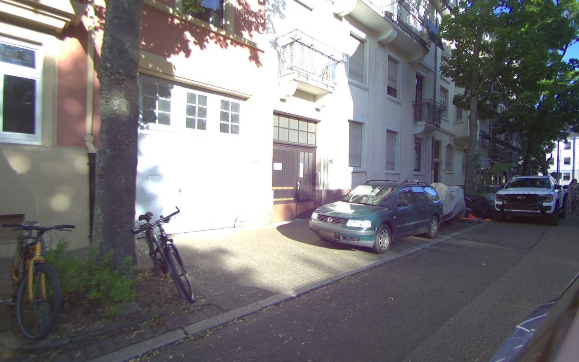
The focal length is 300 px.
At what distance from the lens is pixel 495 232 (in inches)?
356

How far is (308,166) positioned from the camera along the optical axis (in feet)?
34.7

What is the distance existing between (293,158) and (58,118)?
6337 mm

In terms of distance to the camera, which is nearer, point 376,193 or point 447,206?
point 376,193

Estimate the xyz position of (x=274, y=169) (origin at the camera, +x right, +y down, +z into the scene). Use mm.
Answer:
(-351, -259, 9390)

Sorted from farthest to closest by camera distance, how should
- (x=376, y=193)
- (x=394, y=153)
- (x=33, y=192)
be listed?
(x=394, y=153) → (x=376, y=193) → (x=33, y=192)

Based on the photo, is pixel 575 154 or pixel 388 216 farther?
pixel 575 154

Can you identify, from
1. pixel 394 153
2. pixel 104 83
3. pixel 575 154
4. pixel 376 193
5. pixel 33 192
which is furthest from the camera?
pixel 575 154

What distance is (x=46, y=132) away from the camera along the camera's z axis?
17.4 feet

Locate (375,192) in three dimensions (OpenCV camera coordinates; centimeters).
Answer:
(247, 40, 822)

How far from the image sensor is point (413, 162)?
15.8 metres

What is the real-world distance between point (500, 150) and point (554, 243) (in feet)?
75.8

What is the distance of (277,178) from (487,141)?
24.9 m

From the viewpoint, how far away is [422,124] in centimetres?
1610

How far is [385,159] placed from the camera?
541 inches

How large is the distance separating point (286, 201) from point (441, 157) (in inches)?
520

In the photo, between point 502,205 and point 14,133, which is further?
point 502,205

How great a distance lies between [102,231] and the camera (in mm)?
5751

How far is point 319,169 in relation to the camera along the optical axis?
10730mm

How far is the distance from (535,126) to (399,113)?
16651mm

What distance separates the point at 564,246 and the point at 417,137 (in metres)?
10.2

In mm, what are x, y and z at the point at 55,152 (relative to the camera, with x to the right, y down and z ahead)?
(-4118, -435, 5361)

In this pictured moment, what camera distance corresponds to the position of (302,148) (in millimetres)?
10306
